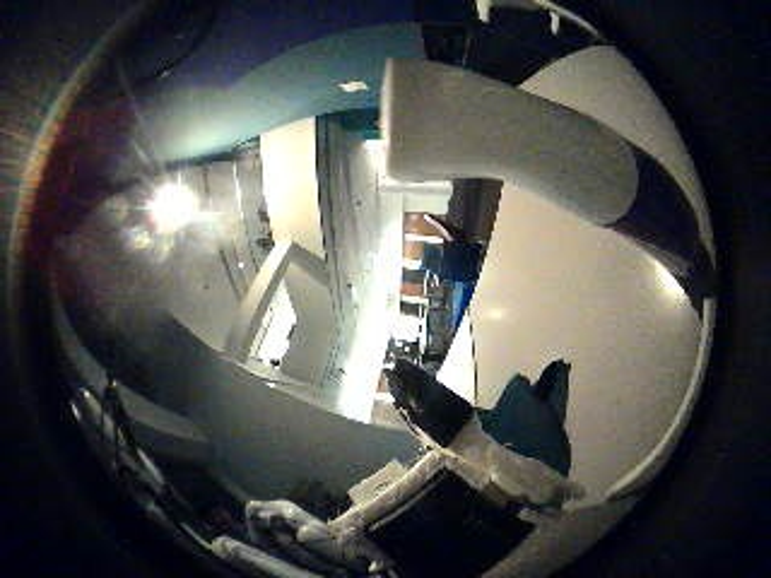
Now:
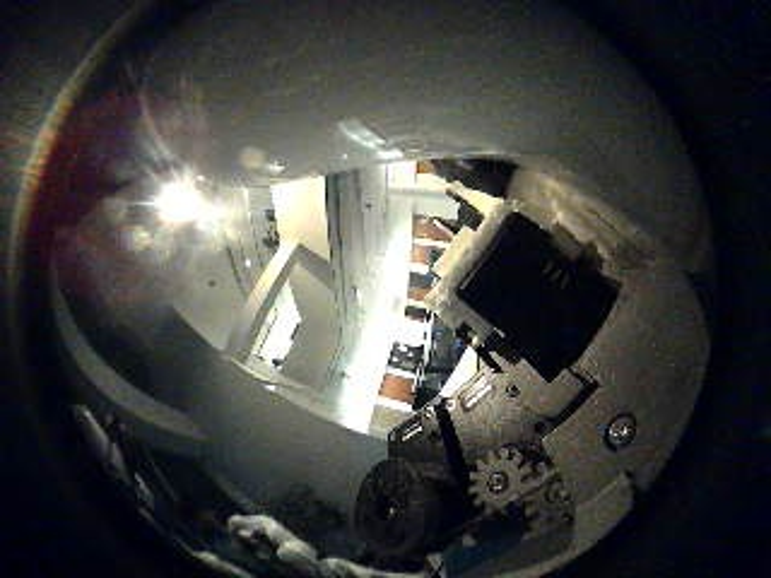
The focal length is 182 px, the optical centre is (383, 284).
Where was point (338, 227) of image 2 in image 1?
[331, 226]
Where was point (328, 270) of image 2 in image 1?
[323, 269]
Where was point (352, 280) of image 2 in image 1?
[347, 278]
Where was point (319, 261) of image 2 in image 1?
[313, 260]
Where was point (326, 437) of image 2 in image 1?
[330, 429]
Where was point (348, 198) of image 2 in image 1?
[339, 197]
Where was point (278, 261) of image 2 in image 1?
[272, 261]
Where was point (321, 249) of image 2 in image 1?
[315, 248]
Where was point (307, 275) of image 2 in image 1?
[302, 275]
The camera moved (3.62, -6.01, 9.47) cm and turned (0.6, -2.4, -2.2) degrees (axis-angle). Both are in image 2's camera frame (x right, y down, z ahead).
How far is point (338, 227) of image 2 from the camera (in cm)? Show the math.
In image 1: (331, 226)
Lens distortion: small
With the camera's turn undone = (331, 226) rotated by (-0.6, 2.4, 2.2) degrees = (341, 227)
Disparity in x = 341 - 338 = 3 px, too small to triangulate
Depth by eye ≈ 380.2 cm
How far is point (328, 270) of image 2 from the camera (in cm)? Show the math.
In image 1: (323, 269)
Lens distortion: small
With the camera's turn undone = (323, 269) rotated by (-0.6, 2.4, 2.2) degrees = (332, 269)
Disparity in x = 332 - 328 = 4 px, too small to triangulate
Depth by eye ≈ 385.1 cm
